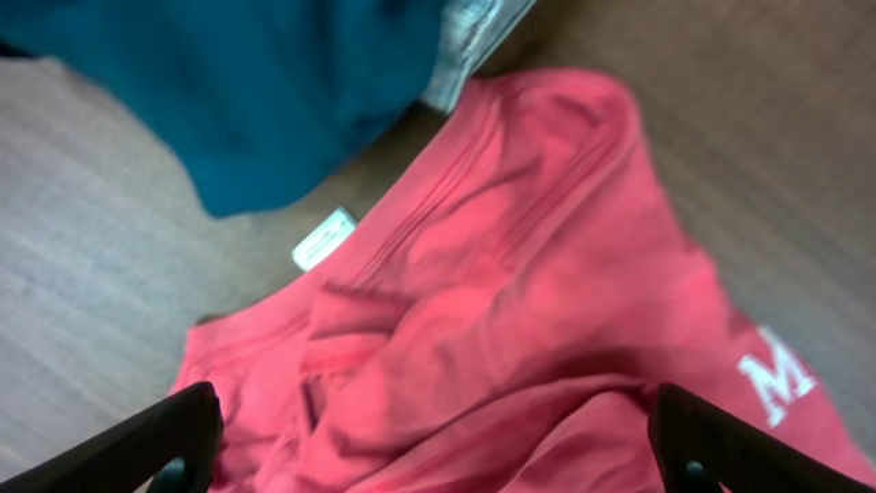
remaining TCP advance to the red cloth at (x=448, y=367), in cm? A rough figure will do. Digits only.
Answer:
10
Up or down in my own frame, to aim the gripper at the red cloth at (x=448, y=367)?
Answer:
down
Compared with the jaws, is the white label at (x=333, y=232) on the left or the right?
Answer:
left
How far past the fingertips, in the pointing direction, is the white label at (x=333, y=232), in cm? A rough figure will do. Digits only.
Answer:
12
